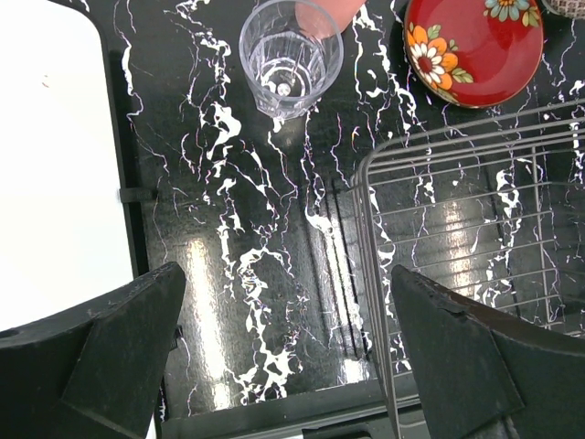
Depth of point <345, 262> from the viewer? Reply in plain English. The depth of point <345, 262> is 37.9 cm.
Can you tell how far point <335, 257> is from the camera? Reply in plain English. From the viewpoint of this photo, point <335, 257> is 37.8 cm away.
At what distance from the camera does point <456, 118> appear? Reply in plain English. The distance from the camera to point <456, 118> is 39.3 cm.
